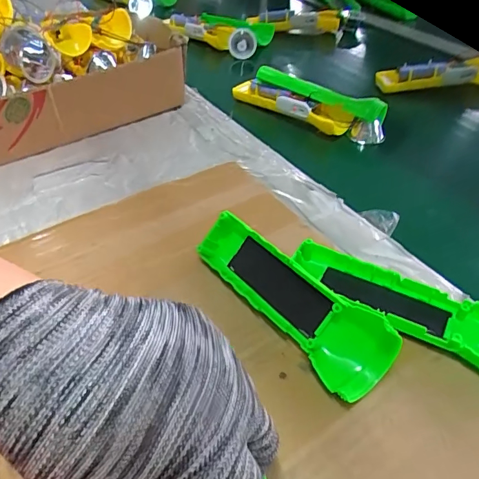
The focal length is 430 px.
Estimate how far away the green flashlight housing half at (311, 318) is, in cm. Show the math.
Opposite edges: (219, 214), (382, 379)
Real size ≈ 16.3 cm
Apparent size = √((382 - 219)² + (379 - 214)²) = 232 px
Distance = focal length · real size / apparent size = 430 · 16.3 / 232 = 30.2 cm
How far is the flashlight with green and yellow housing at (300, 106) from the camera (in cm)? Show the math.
Opposite edges: (231, 89), (384, 134)
Real size ≈ 19.2 cm
Apparent size = √((384 - 231)² + (134 - 89)²) = 159 px
Distance = focal length · real size / apparent size = 430 · 19.2 / 159 = 51.9 cm
